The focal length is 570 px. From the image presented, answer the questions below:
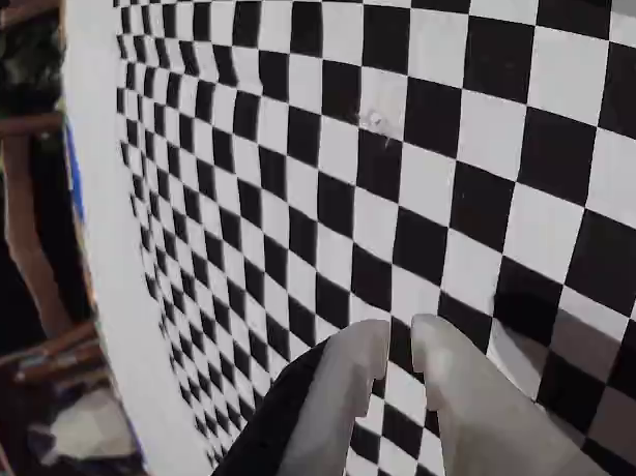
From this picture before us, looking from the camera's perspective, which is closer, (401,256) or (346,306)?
(401,256)

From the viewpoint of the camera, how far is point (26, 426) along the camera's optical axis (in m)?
1.168

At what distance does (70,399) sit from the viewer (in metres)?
1.282

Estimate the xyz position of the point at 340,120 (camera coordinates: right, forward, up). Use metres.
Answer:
(0.007, 0.183, 0.038)

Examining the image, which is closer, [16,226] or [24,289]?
[16,226]

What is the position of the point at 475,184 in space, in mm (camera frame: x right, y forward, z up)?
(41, 145, 14)

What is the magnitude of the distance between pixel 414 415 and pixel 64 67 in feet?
1.650

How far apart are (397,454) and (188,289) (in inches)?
7.11

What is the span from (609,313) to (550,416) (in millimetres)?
40

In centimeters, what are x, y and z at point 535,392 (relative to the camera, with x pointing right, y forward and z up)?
(6.0, 14.5, -4.4)

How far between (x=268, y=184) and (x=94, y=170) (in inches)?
12.08

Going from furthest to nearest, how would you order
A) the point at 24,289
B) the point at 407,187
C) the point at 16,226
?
the point at 24,289
the point at 16,226
the point at 407,187

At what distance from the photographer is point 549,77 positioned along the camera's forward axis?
0.117 m

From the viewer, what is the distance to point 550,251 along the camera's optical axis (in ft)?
0.429

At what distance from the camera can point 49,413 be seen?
4.004 ft

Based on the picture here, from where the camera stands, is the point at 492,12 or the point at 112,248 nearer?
the point at 492,12

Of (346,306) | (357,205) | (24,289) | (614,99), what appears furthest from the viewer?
(24,289)

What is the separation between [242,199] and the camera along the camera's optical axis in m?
0.251

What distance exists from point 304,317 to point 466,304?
9.1cm

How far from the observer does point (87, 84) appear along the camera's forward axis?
441 millimetres

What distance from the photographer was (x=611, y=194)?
11.3 cm

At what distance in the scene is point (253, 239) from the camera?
0.254m

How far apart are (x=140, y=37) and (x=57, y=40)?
70.2 cm
